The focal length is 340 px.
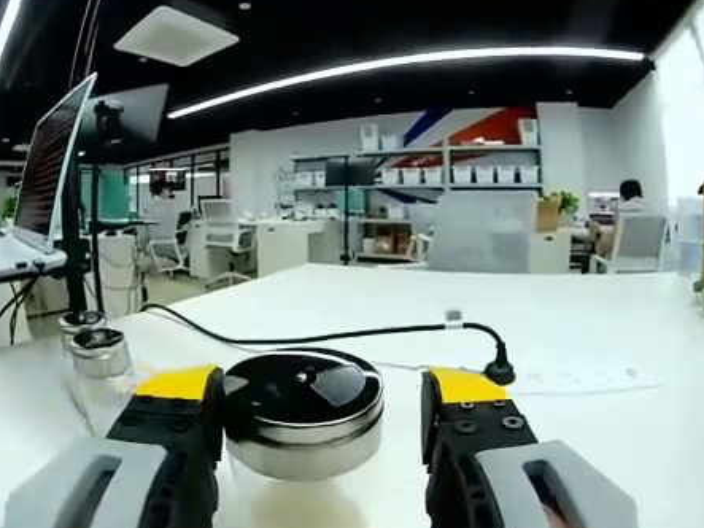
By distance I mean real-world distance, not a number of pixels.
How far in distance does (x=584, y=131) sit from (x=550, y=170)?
823 mm

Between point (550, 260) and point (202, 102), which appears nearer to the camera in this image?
point (550, 260)

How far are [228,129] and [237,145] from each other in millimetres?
359

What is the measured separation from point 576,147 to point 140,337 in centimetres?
508.7

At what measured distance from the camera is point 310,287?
29.59 inches

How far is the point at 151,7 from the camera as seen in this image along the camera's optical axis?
70.29 inches

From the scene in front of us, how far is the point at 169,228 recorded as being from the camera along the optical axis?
89.78 inches

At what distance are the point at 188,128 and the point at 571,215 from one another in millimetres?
5447

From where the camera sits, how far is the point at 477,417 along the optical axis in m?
0.079

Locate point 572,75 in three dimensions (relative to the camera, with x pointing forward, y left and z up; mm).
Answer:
(3447, -3248, 2507)

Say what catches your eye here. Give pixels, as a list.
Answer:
- white table [647, 444]

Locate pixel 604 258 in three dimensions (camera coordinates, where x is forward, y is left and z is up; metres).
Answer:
(1.870, -1.781, -0.030)

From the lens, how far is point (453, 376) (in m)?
0.105

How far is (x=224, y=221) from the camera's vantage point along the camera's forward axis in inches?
138.83

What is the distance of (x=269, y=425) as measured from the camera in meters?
0.083

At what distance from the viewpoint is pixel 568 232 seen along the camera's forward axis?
7.334 feet

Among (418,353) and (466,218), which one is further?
(466,218)

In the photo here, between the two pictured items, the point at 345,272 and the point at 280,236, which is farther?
the point at 280,236
